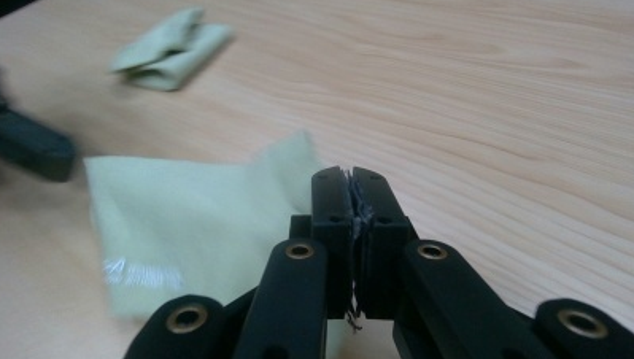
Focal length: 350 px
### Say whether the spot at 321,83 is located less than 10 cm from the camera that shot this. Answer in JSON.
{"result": false}

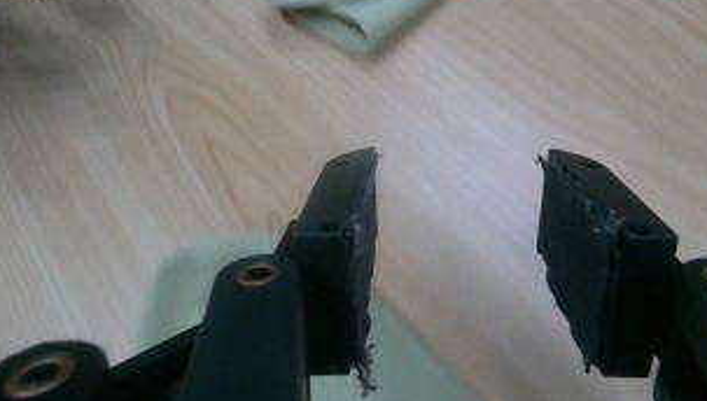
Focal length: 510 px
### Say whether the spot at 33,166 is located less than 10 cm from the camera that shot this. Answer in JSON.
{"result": false}

